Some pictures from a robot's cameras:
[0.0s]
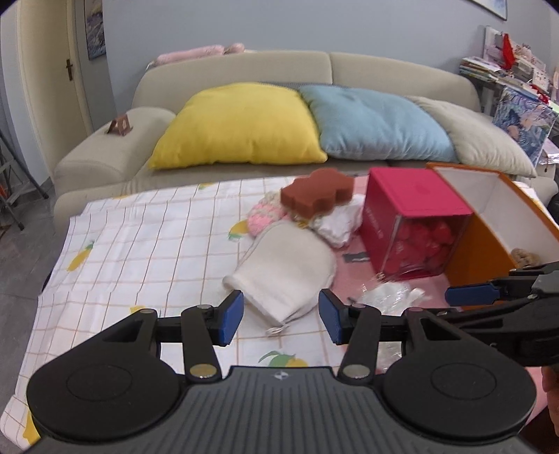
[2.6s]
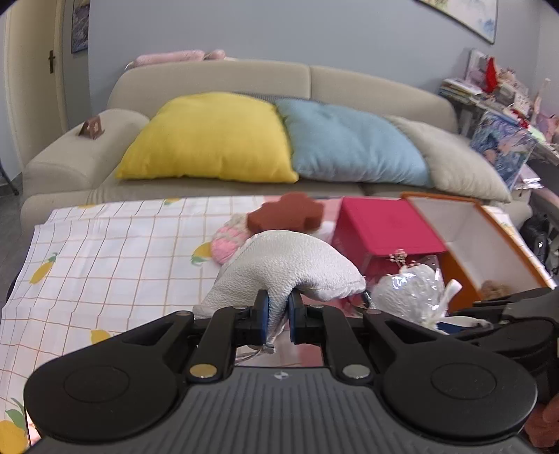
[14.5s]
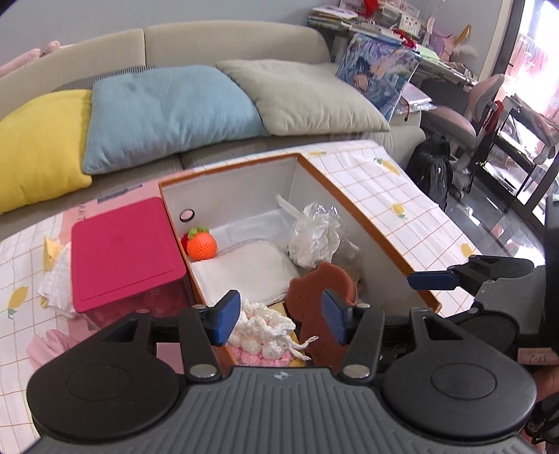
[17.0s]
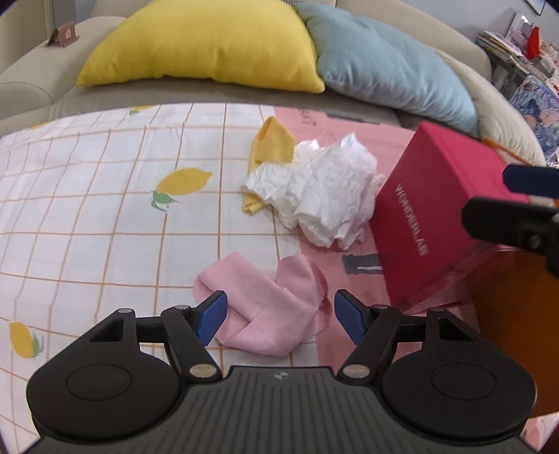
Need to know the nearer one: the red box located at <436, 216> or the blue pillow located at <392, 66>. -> The red box is nearer the lens.
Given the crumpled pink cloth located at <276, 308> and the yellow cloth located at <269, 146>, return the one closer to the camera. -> The crumpled pink cloth is nearer.
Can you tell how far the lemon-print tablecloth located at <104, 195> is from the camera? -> It's roughly 21.8 centimetres from the lens.
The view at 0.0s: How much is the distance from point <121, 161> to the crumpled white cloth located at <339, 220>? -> I'd say 65.6 centimetres.
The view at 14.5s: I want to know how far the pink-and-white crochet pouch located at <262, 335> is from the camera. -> Depth: 21.5 centimetres.
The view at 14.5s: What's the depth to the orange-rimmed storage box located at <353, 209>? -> It's roughly 32.4 centimetres from the lens.
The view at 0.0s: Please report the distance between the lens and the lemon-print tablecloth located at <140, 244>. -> That's 41.2 centimetres.
